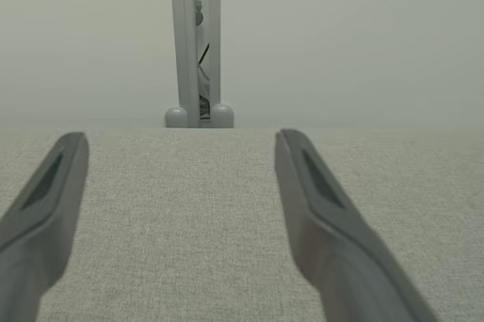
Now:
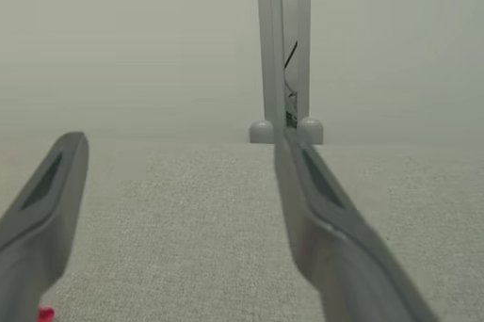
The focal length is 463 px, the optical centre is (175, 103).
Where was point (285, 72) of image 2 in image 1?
[200, 64]
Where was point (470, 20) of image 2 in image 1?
[360, 15]
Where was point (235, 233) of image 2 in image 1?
[133, 207]
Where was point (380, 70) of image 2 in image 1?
[284, 59]
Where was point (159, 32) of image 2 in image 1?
[76, 19]
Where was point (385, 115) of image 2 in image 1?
[288, 101]
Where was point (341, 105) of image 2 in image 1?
[249, 92]
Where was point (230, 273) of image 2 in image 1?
[124, 242]
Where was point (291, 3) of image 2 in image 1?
out of view
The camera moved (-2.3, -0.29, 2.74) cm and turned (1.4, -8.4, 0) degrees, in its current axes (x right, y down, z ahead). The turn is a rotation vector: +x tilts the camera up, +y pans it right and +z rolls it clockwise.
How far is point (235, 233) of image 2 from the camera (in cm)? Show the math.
Same point in image 1: (133, 207)
Lens distortion: small
Without the rotation = (133, 207) rotated by (-1.4, 8.4, 0) degrees = (201, 219)
Shift in x = 201 − 235 = -34 px
Pixels from centre = 201 − 175 = 26 px
Depth = (focal length × move right − pixels from centre × move ahead) ÷ shift = (463 × (-2.3) − 26 × 2.74) ÷ (-34) = (-1064.9 − 71.24) ÷ (-34) = -1136.14 ÷ (-34) = 33.4 cm
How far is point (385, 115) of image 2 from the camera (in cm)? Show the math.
Same point in image 1: (288, 101)
Lens distortion: small
Without the rotation = (288, 101) rotated by (-1.4, 8.4, 0) degrees = (363, 113)
Shift in x = 363 − 385 = -22 px
Pixels from centre = 363 − 175 = 188 px
Depth = (focal length × move right − pixels from centre × move ahead) ÷ shift = (463 × (-2.3) − 188 × 2.74) ÷ (-22) = (-1064.9 − 515.12) ÷ (-22) = -1580.02 ÷ (-22) = 71.8 cm
